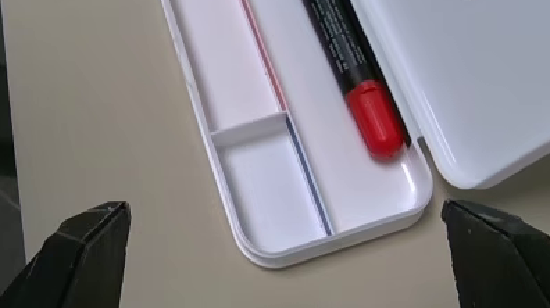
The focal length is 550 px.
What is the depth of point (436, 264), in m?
0.233
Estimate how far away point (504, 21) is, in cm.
20.3
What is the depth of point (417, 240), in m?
0.237
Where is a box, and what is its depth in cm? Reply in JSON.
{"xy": [507, 52], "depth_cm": 20.4}
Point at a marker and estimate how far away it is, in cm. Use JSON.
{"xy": [361, 85], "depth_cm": 24.4}
